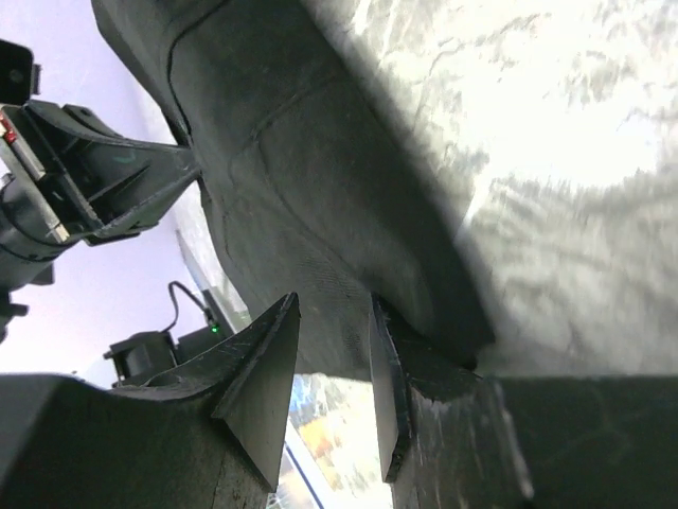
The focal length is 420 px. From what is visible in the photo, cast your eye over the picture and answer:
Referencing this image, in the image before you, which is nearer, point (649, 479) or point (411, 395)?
point (649, 479)

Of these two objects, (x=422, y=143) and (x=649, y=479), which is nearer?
(x=649, y=479)

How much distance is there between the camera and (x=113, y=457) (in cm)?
4.3

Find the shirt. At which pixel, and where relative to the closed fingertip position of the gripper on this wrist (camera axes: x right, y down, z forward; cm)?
(307, 191), offset (-0.8, -3.9, -0.8)

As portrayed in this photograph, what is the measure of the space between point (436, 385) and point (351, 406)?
7.10 inches

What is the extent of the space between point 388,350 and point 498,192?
44 mm

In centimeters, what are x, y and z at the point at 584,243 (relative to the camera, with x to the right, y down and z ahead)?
(4.6, -0.2, 8.0)

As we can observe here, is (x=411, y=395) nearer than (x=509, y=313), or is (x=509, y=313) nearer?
(x=411, y=395)

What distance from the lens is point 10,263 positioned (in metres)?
0.305

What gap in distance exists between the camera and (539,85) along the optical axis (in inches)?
3.05

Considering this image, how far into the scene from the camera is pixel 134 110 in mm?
664

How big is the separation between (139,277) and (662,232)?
2.850ft

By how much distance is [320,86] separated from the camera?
0.132 m

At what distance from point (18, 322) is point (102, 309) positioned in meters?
0.129

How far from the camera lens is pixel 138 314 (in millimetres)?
835

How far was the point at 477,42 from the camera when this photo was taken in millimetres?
86

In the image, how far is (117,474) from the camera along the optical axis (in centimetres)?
4.4

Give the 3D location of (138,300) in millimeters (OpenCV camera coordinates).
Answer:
(-417, 96, 824)
